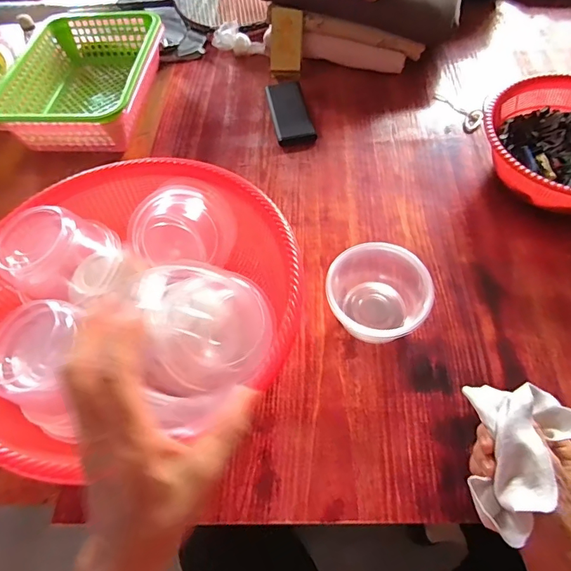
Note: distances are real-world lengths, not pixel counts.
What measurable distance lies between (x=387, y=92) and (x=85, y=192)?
1.711ft

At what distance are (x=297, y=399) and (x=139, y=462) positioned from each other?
0.276 metres

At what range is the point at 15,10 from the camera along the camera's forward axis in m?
0.849

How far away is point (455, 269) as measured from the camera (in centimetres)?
55.7

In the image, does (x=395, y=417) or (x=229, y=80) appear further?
(x=229, y=80)

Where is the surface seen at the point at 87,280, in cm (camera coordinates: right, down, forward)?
(-21.9, -0.8, 49.5)

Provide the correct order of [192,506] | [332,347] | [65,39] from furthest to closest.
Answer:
[65,39], [332,347], [192,506]

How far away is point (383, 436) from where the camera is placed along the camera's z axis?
1.544 ft

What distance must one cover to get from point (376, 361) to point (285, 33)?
0.594 meters

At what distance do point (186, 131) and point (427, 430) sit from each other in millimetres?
584

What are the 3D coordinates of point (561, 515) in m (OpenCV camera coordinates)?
(0.207, 0.171, 0.334)

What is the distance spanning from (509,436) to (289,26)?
0.715m

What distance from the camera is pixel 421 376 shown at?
1.631ft

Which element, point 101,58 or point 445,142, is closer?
point 445,142

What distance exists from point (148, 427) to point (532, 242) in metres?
0.540

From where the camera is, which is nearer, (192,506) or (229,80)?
(192,506)

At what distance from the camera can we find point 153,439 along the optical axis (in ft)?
0.803

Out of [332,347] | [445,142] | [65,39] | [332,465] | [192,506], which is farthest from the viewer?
[65,39]

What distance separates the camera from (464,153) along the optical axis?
659mm

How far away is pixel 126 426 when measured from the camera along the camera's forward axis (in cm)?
23.5

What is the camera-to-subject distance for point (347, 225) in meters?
0.608

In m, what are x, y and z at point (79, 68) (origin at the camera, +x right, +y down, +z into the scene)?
(-0.389, -0.414, 0.818)

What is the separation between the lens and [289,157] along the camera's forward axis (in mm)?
679
